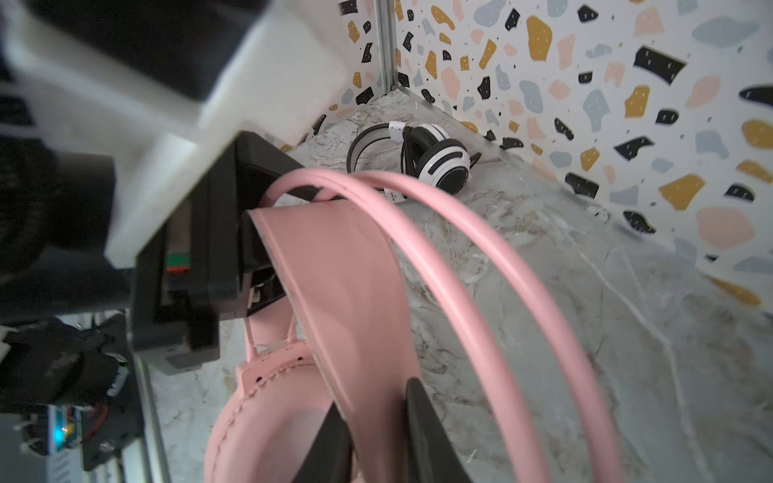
<question>Is the white-and-black headset at pixel x=433, y=156 rightward of where the gripper currently is? Answer yes or no.</question>
<answer>Yes.</answer>
<question>From this vantage point, how far off is the white-and-black headset at pixel x=433, y=156? (in inches) No need to be exact.</question>
<answer>Approx. 17 in.</answer>
